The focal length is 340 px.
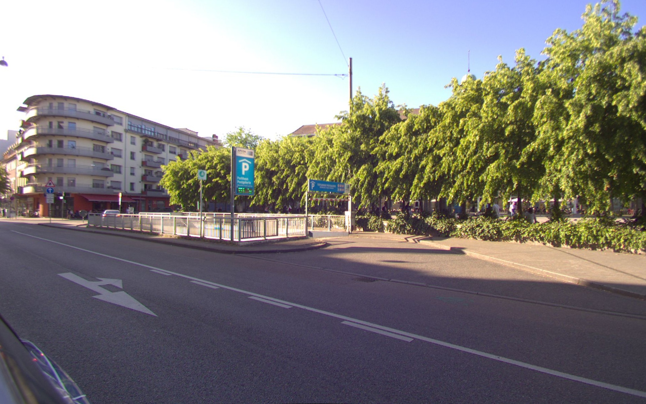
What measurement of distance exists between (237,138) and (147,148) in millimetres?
24024

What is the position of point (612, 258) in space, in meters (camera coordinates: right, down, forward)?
(8.36, 1.60, 9.52)

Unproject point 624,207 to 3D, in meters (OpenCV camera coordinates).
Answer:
(10.07, 0.22, 11.02)

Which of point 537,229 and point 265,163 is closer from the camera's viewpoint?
point 537,229

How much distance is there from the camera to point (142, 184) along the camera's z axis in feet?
212

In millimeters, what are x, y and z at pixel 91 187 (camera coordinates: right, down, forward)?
(-36643, -2188, 54309)

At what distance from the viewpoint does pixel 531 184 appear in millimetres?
12782

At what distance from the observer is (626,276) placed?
7.41m

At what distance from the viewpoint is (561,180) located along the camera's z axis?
39.3 ft

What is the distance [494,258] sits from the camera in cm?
1001

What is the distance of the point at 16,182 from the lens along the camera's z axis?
67.2 meters

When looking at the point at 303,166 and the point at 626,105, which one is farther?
the point at 303,166

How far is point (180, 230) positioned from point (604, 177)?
16875 millimetres

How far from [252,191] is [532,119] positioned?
441 inches

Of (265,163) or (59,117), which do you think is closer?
(265,163)

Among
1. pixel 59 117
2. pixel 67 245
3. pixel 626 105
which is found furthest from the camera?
pixel 59 117

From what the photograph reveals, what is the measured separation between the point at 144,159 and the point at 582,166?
69617 millimetres

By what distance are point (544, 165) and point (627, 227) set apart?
3.67 meters

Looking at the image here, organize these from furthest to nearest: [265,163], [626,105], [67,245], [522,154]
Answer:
[265,163]
[67,245]
[522,154]
[626,105]

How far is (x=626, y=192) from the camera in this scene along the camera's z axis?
10654 millimetres

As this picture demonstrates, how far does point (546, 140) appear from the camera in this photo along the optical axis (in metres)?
11.3

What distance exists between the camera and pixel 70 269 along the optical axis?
8.29 metres

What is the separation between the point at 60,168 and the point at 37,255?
49.7m
